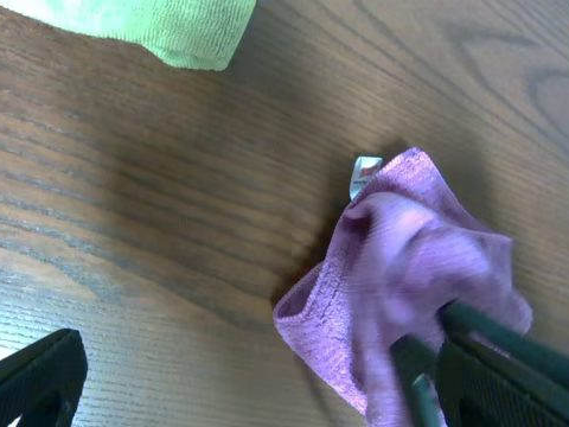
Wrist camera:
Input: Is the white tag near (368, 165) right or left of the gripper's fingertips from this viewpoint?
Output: Right
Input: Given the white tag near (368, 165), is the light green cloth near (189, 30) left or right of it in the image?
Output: Left
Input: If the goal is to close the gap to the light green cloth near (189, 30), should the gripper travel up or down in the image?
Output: Up
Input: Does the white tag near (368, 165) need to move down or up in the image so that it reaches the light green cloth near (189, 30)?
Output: Up
